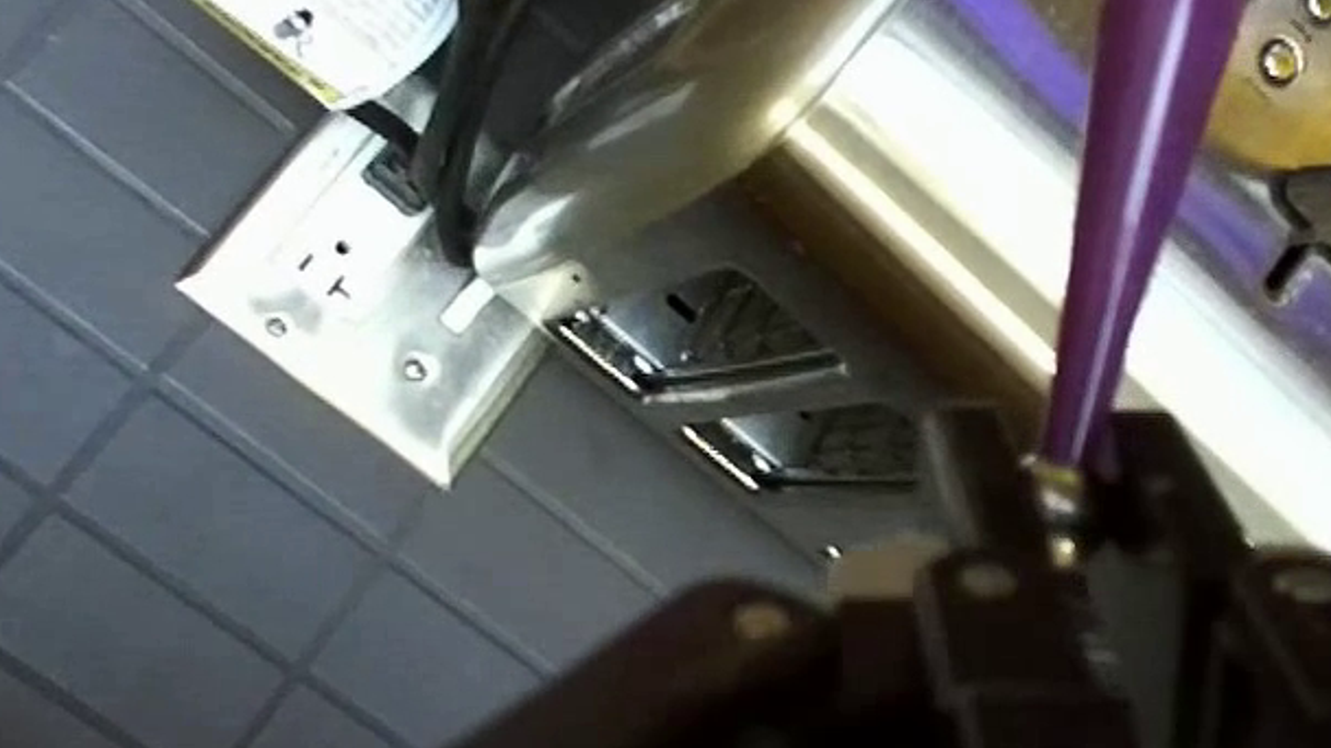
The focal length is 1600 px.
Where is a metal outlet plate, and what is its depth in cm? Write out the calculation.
Location: (368, 305)
Endpoints: (254, 196), (511, 397)
Size in pixels = √((511 - 254)² + (397 - 196)²) = 326 px
Actual size ≈ 11.3 cm
Depth = focal length × actual size / size in pixels = 1600 × 11.3 / 326 = 55.5 cm
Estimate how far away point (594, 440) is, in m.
0.60
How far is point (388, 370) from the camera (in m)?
0.56
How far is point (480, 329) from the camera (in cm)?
57.9
